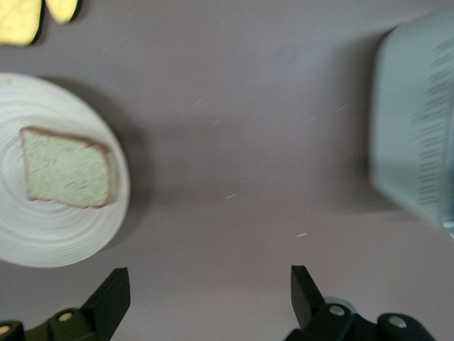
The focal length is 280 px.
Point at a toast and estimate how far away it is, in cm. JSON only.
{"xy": [68, 176], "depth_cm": 41.3}
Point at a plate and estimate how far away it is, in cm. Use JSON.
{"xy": [42, 238], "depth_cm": 46.5}
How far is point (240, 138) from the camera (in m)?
0.431
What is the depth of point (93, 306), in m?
0.113
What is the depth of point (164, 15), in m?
0.385
